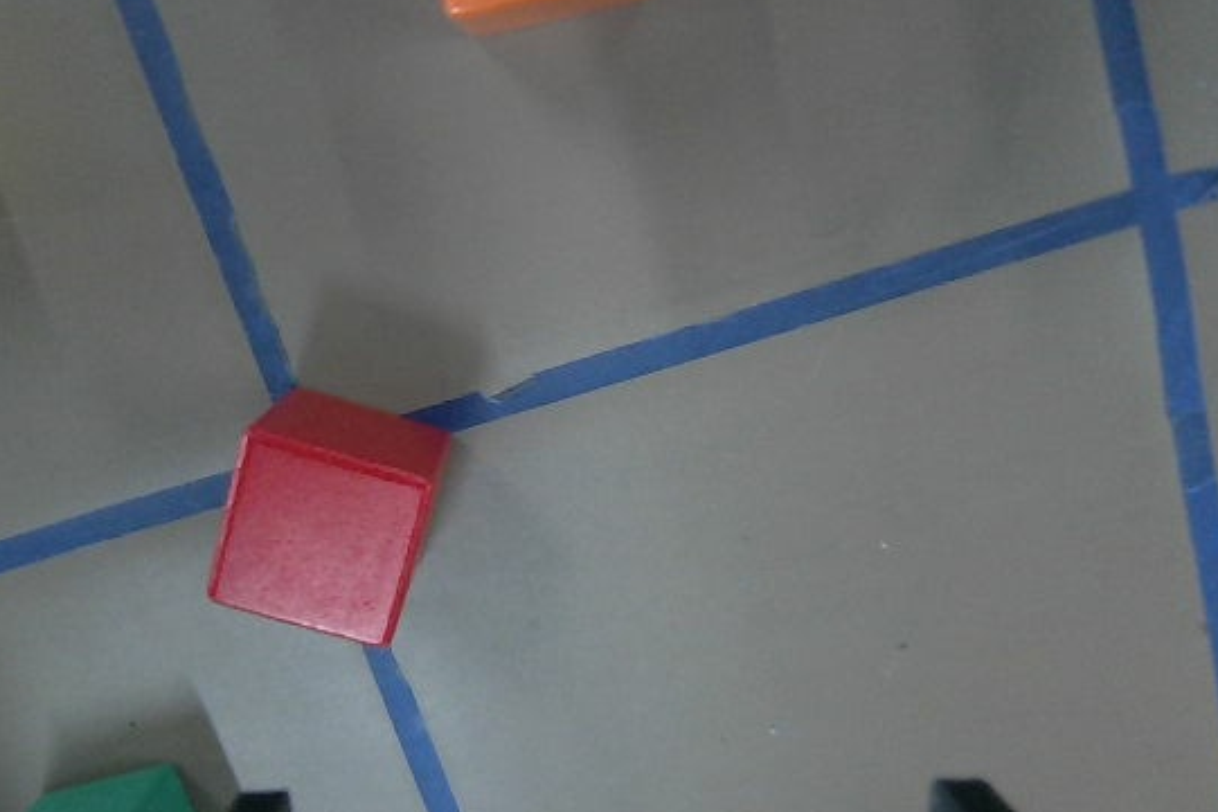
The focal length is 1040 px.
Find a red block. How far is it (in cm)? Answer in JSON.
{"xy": [334, 482], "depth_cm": 25.8}
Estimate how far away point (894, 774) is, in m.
0.328
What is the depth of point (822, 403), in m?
0.298
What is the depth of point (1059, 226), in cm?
28.3
